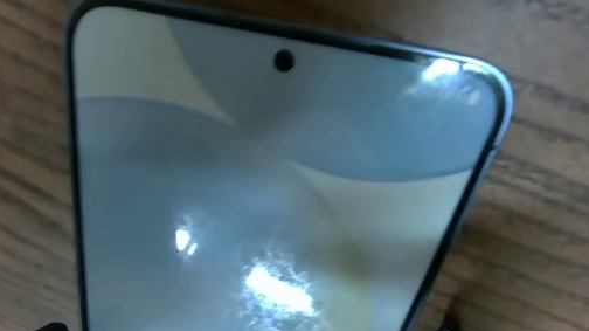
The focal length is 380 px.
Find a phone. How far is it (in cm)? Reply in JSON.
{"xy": [283, 144], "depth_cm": 7.4}
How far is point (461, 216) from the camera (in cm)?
7.8
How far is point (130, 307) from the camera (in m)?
0.097
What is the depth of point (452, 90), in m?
0.066
